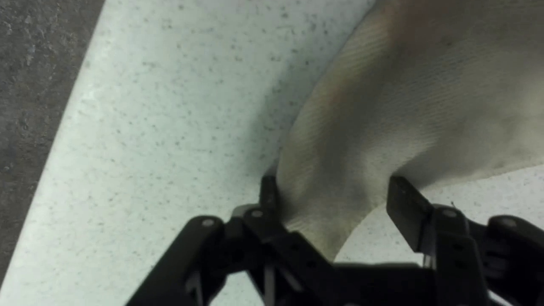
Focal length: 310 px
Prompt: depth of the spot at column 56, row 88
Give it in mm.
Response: 948 mm.

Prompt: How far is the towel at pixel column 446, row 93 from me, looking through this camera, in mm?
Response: 139 mm.

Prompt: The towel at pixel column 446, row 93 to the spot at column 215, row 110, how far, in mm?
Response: 104 mm.

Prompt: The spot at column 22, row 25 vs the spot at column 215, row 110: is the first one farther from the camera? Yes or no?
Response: Yes.

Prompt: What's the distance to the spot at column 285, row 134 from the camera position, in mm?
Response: 153 mm.

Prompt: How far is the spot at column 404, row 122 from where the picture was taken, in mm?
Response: 145 mm.

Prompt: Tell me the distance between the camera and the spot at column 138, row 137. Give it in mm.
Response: 145 mm.

